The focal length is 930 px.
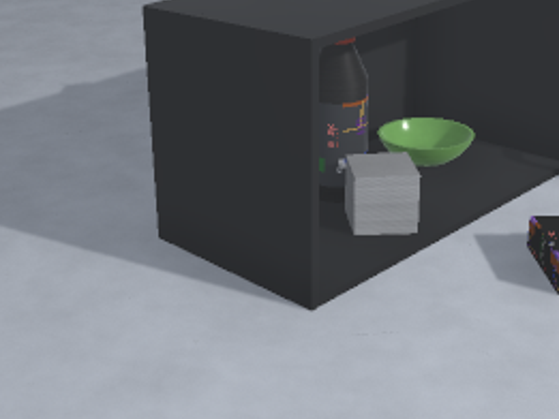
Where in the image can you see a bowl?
(427,137)

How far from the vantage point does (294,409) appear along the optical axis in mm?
582

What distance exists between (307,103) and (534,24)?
360 mm

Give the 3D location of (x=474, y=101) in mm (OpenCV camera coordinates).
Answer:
(193, -109, 965)

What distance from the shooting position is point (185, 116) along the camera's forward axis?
0.717 meters

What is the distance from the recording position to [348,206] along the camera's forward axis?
0.808 meters

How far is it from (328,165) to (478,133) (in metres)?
0.218

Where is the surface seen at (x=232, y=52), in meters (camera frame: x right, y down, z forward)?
(-0.033, -0.112, 0.656)

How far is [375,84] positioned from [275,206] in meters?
0.323

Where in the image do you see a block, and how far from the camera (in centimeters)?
(382,193), 76.7 centimeters

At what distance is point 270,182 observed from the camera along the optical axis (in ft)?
2.207

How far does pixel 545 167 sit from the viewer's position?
90.8cm

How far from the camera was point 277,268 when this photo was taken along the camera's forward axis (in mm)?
698

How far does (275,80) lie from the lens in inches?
25.04

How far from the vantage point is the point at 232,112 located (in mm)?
677

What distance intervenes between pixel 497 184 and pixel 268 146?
0.293 metres
